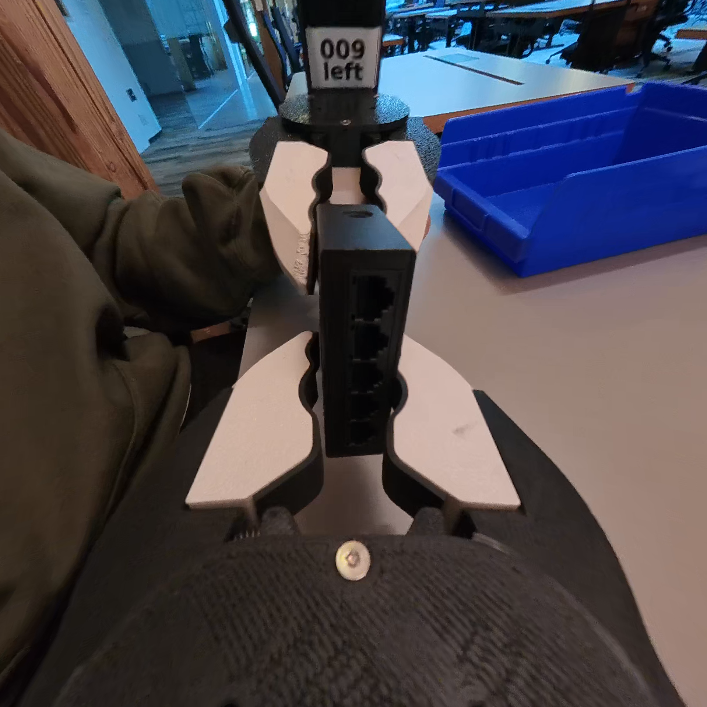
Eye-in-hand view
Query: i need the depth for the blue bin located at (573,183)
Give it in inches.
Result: I'd say 9.1in.
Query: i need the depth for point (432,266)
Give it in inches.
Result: I'd say 13.6in.
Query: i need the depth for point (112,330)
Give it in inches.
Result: I'd say 9.5in.
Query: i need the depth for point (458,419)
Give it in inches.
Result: I'd say 3.3in.
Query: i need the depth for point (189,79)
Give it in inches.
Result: I'd say 172.7in.
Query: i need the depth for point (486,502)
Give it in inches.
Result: I'd say 2.5in.
